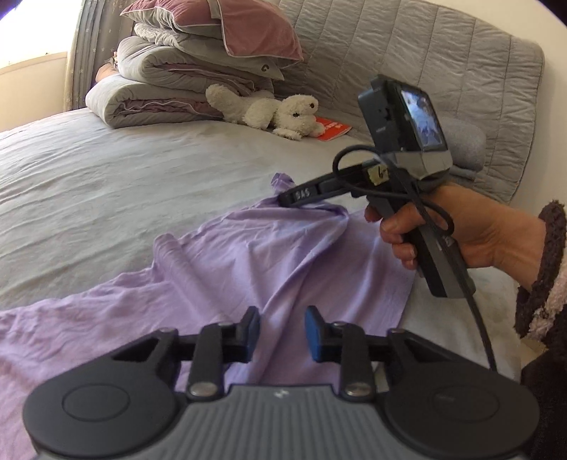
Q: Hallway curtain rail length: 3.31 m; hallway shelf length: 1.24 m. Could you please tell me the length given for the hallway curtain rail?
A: 3.31 m
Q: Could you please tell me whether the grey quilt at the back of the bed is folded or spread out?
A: It is folded.
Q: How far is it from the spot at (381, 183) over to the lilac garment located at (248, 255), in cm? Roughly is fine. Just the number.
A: 12
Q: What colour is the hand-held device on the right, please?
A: Mostly black.
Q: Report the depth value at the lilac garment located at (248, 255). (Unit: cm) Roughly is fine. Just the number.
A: 21
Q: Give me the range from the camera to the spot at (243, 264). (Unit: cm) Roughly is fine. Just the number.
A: 20
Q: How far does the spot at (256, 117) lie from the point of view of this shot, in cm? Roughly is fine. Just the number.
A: 62
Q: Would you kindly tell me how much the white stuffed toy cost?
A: I'm sorry, but the photo doesn't show what the stuffed toy cost.
